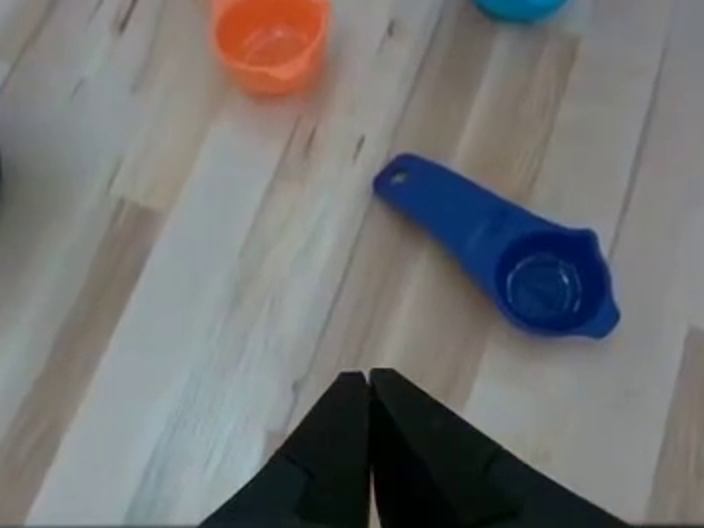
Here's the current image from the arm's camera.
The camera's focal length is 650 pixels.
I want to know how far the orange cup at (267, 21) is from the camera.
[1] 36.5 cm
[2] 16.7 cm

[1] 36.5 cm

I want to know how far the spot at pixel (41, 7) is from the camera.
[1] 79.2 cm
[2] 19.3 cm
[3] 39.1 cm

[3] 39.1 cm

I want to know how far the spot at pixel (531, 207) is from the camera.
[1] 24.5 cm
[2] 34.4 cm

[2] 34.4 cm

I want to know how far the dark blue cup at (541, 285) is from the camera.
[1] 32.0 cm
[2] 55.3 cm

[1] 32.0 cm

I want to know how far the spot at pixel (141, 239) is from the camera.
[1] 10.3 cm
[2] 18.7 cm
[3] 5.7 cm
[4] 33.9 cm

[4] 33.9 cm

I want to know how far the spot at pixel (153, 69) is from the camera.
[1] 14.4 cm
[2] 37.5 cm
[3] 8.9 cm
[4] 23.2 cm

[2] 37.5 cm

